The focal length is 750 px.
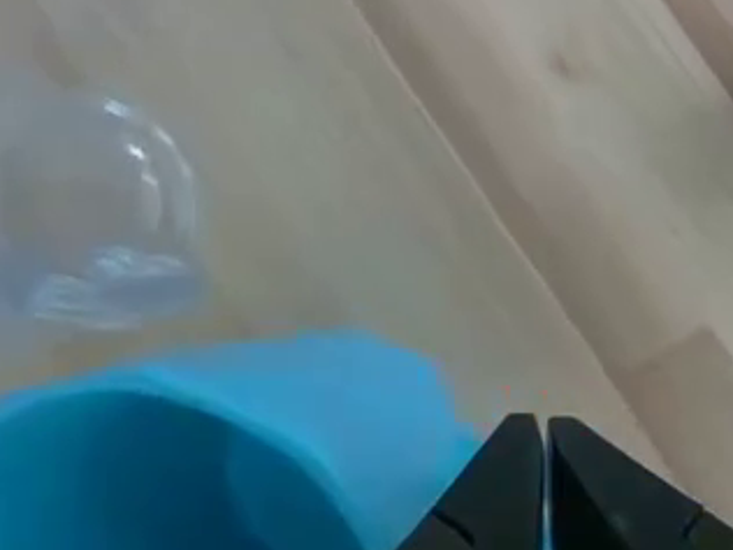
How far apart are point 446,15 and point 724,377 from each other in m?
0.14

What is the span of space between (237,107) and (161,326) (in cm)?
6.5

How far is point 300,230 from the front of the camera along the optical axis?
0.21 m

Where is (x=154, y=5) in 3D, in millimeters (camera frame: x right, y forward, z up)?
(-55, 218, 72)

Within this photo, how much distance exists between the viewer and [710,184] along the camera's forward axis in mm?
218

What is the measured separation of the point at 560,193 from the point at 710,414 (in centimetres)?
8.4

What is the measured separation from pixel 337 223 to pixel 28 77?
0.320ft

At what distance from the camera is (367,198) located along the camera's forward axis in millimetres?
205

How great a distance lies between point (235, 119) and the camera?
0.700 feet

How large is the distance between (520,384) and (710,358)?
0.229ft

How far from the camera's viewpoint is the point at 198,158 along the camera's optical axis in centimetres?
21.7

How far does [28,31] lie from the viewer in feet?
0.75

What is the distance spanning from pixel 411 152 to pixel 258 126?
4.2cm

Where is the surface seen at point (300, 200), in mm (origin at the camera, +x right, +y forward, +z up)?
(-17, 210, 20)

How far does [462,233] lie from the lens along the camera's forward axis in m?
0.20

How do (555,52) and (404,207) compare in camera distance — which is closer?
(404,207)

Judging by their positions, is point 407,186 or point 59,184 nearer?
point 407,186

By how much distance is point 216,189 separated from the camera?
0.22m

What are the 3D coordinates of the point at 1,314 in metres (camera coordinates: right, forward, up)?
(-0.105, 0.240, -0.012)

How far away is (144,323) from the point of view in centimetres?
22.6

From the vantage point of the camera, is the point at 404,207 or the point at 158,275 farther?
the point at 158,275
